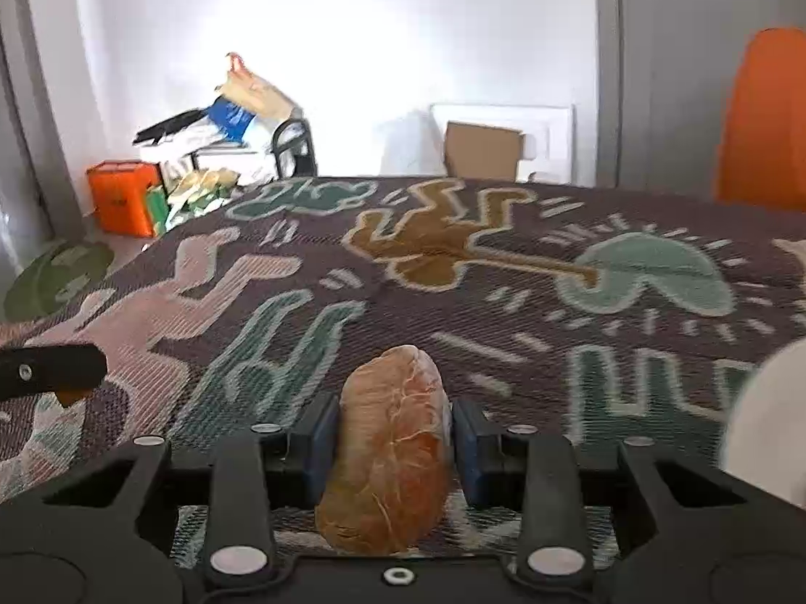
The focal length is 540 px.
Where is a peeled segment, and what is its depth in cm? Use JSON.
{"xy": [389, 478], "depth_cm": 10.8}
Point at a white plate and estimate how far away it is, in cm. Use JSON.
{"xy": [801, 410], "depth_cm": 17.7}
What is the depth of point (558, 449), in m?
0.09
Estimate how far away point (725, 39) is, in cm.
122.9
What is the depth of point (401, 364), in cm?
13.1
